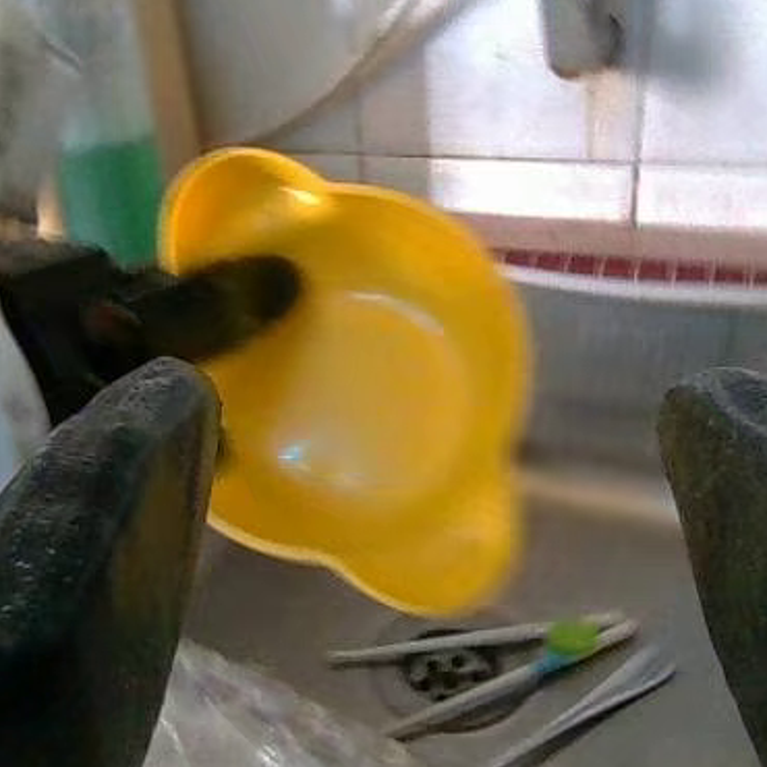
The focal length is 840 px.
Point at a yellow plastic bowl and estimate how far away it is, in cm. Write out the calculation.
Position in the image: (374, 409)
Opposite edges: (345, 185), (345, 577)
Apparent span = 577 - 185 = 392 px
Real span ≈ 11.1 cm
Depth = focal length * real span / apparent span = 840 * 11.1 / 392 = 23.8 cm
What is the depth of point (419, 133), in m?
0.551
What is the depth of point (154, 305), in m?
0.221
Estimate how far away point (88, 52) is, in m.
0.427
